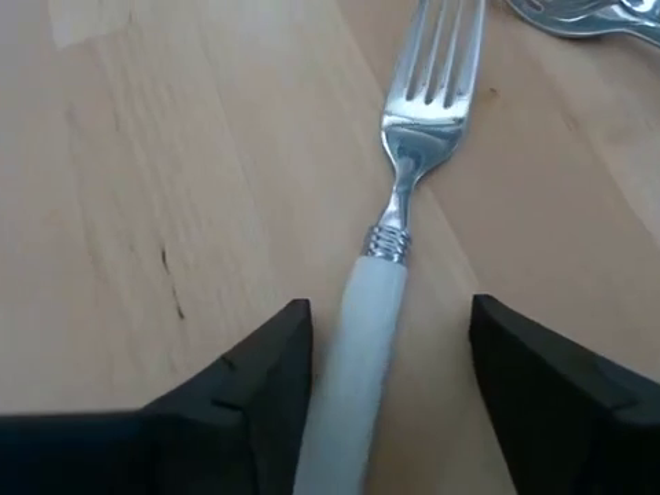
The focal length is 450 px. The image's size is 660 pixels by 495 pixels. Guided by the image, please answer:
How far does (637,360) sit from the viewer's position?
9.6 cm

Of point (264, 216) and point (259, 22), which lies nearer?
point (264, 216)

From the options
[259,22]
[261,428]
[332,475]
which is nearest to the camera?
[261,428]

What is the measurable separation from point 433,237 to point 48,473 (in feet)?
0.296

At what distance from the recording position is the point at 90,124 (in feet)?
0.429

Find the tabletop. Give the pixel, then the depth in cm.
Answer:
(116, 180), 12.3 cm

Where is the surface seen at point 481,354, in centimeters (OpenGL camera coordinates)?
(3.4, -2.3, -9.7)

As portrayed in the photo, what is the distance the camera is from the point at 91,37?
14.3 centimetres

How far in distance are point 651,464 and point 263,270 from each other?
0.273 ft

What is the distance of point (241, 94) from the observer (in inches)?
5.13

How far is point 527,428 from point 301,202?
72 millimetres

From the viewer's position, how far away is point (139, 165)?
0.409 ft

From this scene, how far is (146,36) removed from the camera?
14.1 cm

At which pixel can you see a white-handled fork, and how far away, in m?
(392, 234), 0.108 m

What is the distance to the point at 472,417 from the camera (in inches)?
3.77

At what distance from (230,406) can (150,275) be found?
0.064 metres

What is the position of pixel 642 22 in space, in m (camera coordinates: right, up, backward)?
(0.089, 0.064, -0.123)

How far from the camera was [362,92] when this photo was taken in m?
0.127

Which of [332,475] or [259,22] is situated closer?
[332,475]
